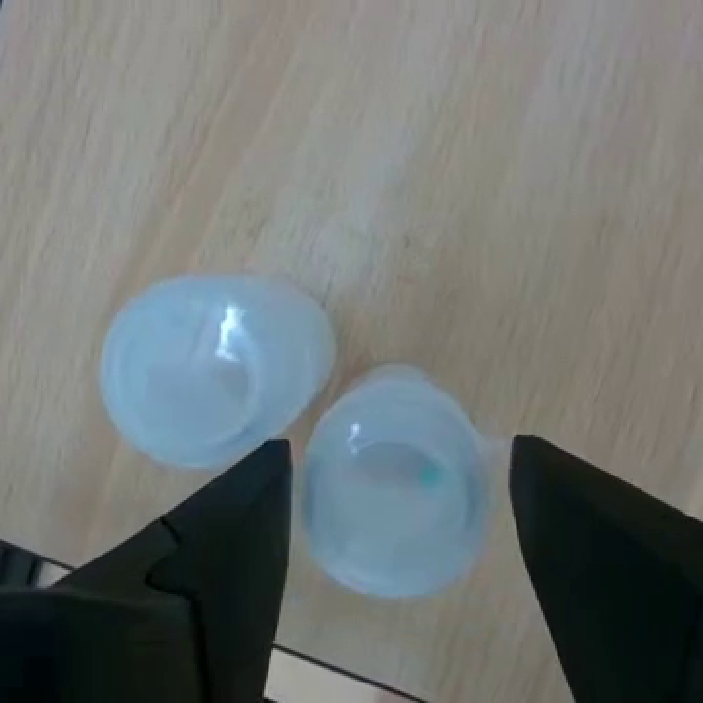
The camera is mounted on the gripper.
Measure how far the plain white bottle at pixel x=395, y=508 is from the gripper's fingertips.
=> That's about 0.011 metres.
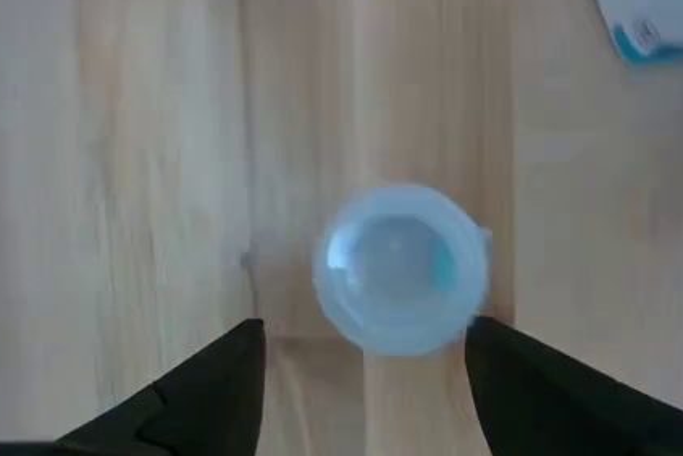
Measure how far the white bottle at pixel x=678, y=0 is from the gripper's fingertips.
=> That's about 0.098 metres.
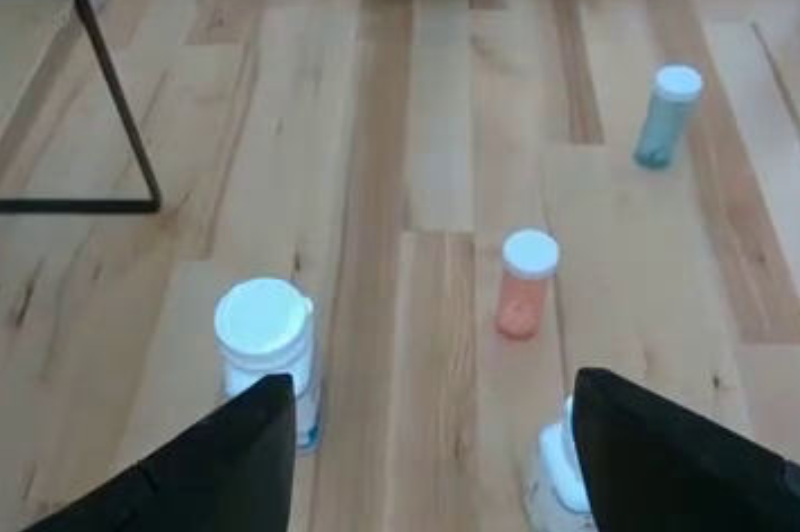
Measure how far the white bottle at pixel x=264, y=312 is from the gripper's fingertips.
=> That's about 0.200 metres.
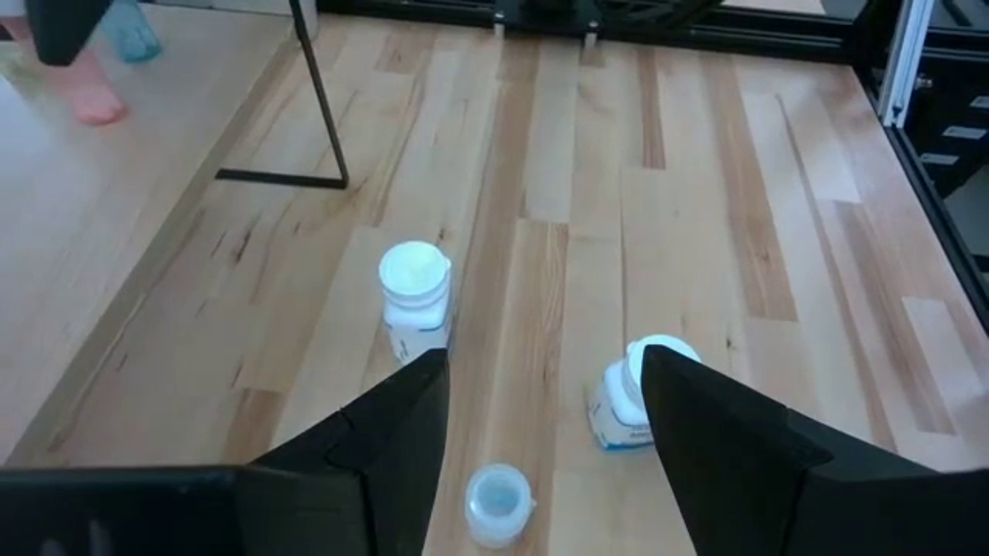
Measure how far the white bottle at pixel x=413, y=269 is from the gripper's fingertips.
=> That's about 0.187 metres.
